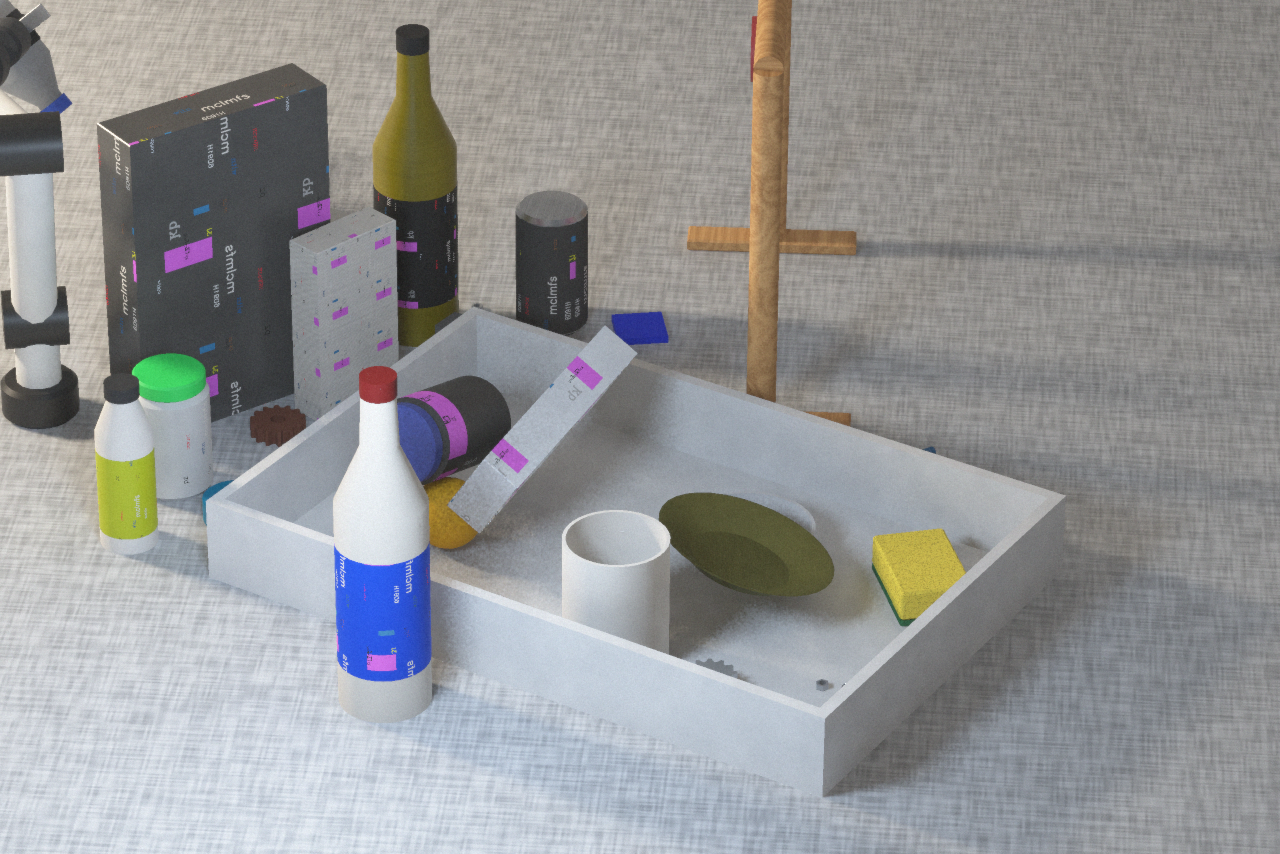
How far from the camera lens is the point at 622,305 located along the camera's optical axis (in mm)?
4534

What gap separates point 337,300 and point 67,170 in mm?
566

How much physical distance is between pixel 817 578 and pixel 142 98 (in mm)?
1159

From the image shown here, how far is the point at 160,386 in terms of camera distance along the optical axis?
4.17m

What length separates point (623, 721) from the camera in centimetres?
392.9

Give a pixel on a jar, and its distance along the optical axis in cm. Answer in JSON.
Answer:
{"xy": [451, 426], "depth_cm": 410.0}

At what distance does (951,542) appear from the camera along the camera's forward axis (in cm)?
417.2

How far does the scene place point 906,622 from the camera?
13.302 ft

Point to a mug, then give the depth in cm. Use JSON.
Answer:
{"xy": [618, 576], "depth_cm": 392.3}

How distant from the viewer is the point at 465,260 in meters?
4.61

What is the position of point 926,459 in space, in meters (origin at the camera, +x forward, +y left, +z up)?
(4.152, -0.244, -0.028)

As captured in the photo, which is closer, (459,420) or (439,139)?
(459,420)

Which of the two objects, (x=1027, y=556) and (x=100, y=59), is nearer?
(x=1027, y=556)

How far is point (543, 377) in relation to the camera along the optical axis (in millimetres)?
4351

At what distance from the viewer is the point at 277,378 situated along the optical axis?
171.97 inches

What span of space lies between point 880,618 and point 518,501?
1.170 feet

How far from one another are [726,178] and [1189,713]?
3.278ft

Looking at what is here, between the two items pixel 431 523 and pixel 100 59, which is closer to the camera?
pixel 431 523

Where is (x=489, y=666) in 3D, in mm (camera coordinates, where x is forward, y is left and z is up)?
(3985, 123, -195)
